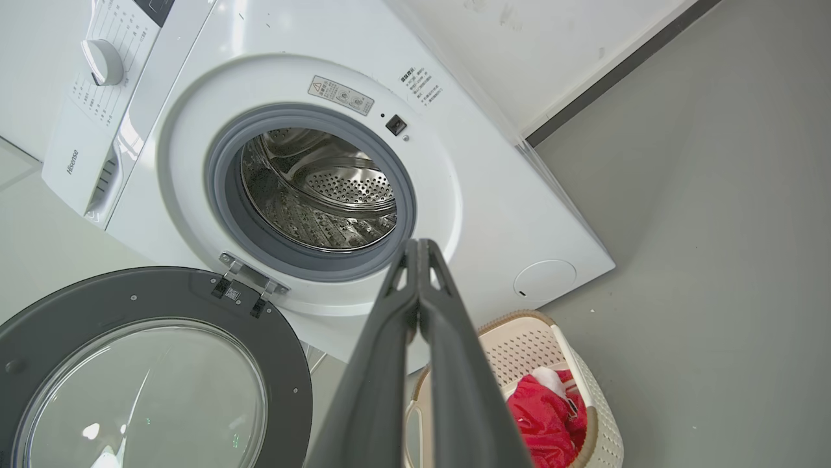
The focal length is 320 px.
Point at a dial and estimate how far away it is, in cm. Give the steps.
Position in the image: (104, 61)
Edge pixels: (90, 66), (119, 55)
Size in pixels = √((119 - 90)² + (66 - 55)²) = 31 px
Actual size ≈ 3.8 cm
Depth = focal length · actual size / size in pixels = 320 · 3.8 / 31 = 39.2 cm
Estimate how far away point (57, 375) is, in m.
0.393
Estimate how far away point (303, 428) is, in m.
0.553
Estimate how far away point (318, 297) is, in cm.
67.0
